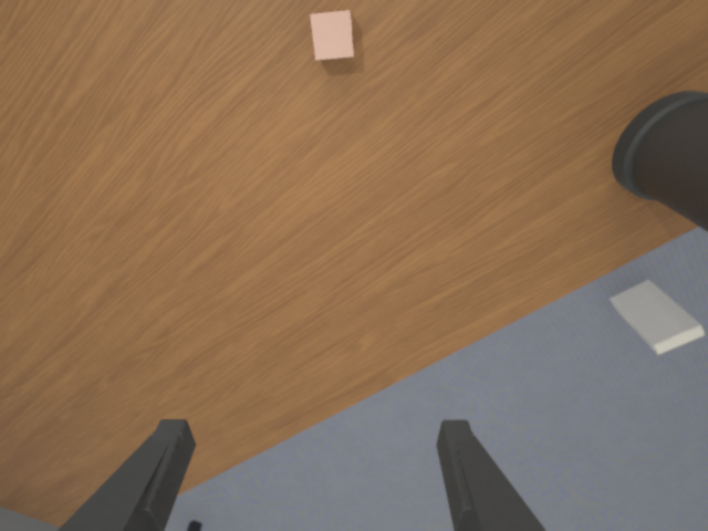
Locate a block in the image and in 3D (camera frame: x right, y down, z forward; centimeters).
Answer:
(332, 34), at (-1.5, -16.1, 25.6)

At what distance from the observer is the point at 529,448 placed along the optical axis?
6.655ft

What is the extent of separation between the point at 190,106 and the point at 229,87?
0.04 meters

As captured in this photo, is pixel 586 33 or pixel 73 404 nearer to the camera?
pixel 586 33

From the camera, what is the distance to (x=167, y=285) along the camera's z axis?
40.9cm

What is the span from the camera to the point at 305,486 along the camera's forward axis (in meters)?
2.25

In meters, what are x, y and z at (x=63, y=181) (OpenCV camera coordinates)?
(-0.272, -0.078, 0.343)

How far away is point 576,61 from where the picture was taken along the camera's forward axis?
0.948 ft

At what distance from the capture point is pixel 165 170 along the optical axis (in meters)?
0.34

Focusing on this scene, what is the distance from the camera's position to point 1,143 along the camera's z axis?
1.061 feet

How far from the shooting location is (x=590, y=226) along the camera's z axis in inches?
14.53

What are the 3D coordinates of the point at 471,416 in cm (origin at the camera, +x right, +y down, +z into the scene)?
(60.1, 77.0, 186.7)

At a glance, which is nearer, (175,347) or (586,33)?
(586,33)

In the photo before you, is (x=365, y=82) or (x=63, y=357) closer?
(x=365, y=82)

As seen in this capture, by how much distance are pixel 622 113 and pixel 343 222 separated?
259mm

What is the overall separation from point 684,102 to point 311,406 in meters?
0.52

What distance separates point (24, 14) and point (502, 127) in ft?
1.25

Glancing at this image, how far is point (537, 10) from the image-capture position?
271 millimetres
